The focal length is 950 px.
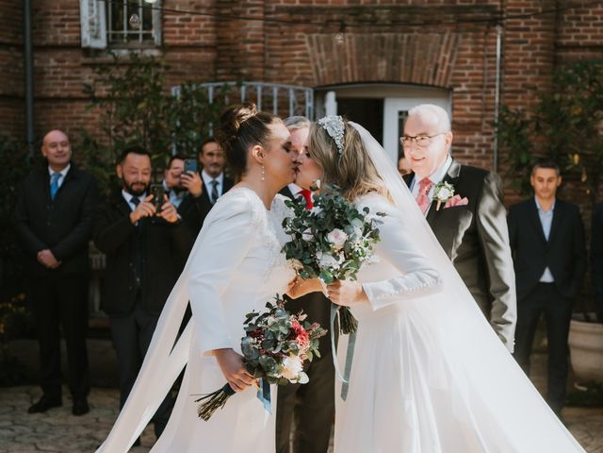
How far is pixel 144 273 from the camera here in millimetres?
6617

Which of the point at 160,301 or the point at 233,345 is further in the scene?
the point at 160,301

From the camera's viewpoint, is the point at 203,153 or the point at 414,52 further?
the point at 414,52

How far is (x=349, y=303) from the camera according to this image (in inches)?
154

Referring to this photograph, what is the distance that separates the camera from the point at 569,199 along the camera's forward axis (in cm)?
1116

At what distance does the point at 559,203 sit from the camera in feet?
26.0

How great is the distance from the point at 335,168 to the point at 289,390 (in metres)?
1.30

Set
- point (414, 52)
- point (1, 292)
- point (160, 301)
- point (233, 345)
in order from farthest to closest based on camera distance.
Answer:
point (414, 52)
point (1, 292)
point (160, 301)
point (233, 345)

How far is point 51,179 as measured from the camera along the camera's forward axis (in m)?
7.58

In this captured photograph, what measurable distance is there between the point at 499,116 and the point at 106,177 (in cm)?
408

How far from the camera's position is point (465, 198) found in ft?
15.8

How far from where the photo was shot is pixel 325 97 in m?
11.6

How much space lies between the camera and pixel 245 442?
3900mm

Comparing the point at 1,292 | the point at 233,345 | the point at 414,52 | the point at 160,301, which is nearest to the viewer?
the point at 233,345

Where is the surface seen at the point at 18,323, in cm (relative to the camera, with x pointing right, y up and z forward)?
(-312, -106, 1045)

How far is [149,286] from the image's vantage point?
6578mm

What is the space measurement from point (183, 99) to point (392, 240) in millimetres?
6002

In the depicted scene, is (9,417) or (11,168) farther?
(11,168)

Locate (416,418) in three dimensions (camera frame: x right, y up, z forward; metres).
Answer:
(0.48, -0.80, 3.95)

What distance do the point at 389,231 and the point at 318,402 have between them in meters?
1.32

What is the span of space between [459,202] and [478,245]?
0.26 m

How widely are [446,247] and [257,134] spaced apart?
127 centimetres

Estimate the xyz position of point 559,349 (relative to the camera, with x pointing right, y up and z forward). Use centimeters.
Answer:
(209, -100, 771)
